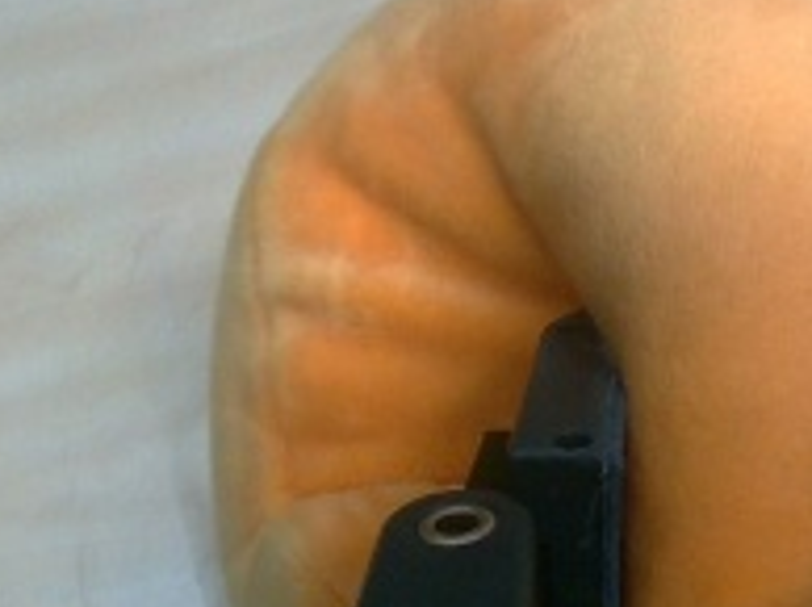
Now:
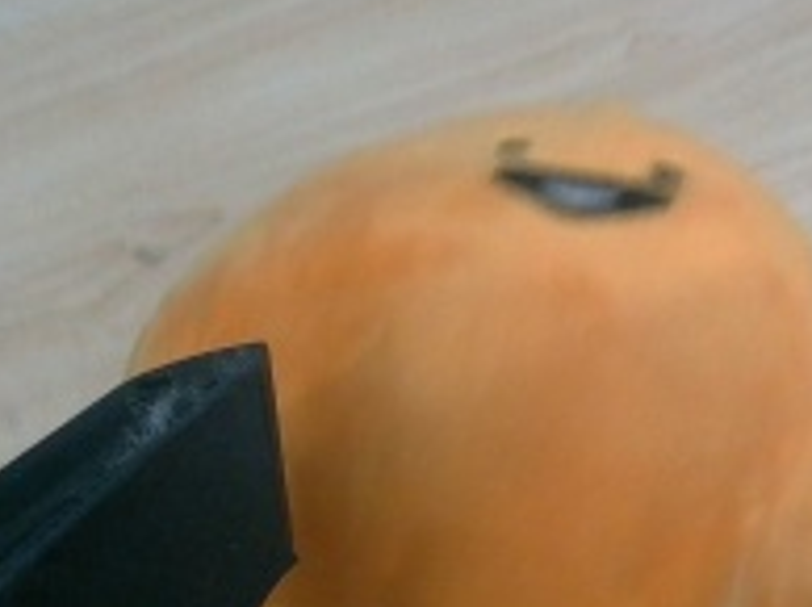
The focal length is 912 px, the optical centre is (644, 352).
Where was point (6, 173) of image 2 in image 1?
[271, 104]
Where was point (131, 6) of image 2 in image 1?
out of view
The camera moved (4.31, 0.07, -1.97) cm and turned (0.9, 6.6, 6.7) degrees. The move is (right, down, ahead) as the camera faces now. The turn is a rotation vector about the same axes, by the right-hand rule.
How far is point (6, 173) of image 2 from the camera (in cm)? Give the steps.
Match in image 1: (271, 104)
Lens distortion: too large to triangulate
Depth by eye ≈ 25.5 cm
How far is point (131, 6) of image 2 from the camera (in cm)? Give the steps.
Match in image 1: out of view, so can't triangulate
Depth by eye ≈ 29.5 cm
